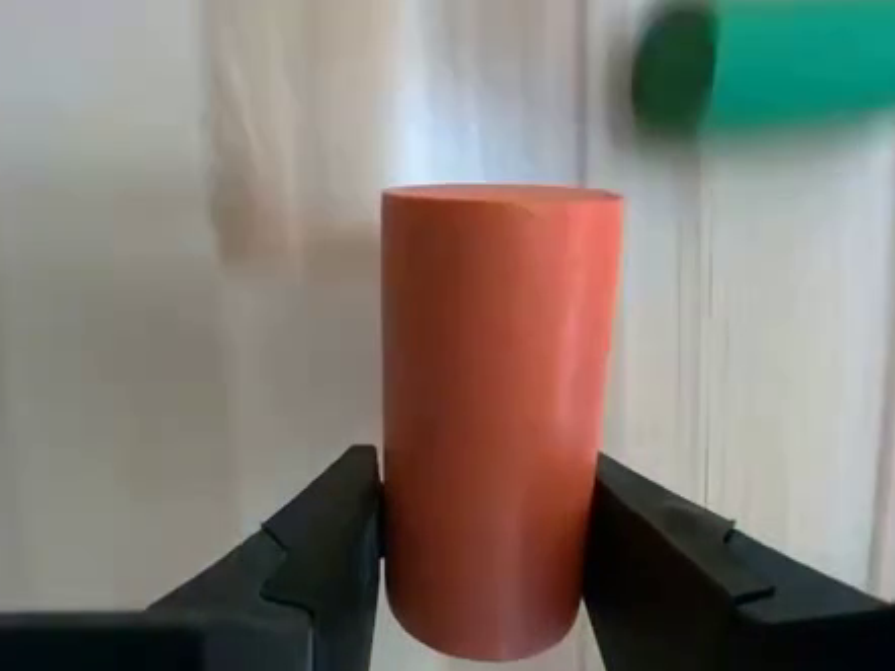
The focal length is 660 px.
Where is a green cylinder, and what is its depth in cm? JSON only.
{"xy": [750, 63], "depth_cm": 11.4}
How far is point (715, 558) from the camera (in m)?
0.066
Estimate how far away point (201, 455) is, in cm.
13.5
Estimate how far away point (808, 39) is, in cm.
11.4
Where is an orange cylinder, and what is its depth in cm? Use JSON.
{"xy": [501, 254], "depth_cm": 7.0}
